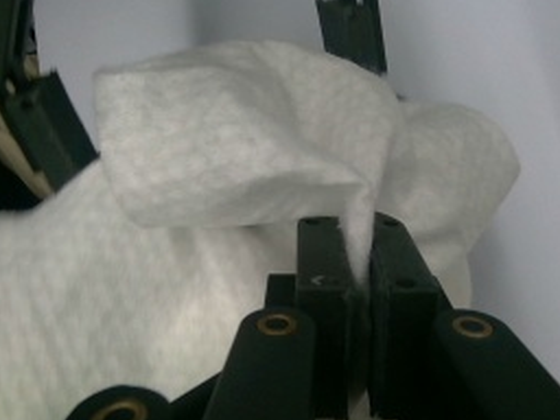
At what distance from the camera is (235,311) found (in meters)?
0.10

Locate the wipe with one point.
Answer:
(197, 235)

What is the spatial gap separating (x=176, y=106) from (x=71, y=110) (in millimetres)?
40

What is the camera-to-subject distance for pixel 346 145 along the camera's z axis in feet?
0.36

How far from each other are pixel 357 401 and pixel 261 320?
1.16 inches

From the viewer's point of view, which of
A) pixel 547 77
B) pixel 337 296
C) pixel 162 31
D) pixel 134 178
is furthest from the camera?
pixel 162 31

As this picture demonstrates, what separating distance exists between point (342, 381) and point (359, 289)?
0.02 m

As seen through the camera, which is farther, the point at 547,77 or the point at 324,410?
the point at 547,77

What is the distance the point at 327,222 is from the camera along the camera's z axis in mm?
101

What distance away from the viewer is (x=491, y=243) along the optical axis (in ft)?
0.69

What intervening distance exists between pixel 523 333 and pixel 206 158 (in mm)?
172

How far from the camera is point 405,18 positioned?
0.786ft

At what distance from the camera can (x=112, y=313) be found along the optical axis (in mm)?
107

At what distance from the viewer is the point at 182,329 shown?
10.5cm

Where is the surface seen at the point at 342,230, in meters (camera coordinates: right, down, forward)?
(0.013, 0.004, 0.096)

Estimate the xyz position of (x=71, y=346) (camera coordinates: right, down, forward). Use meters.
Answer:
(-0.045, 0.030, 0.105)

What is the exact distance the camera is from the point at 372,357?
8.2 cm

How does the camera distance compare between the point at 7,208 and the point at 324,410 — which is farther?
the point at 7,208
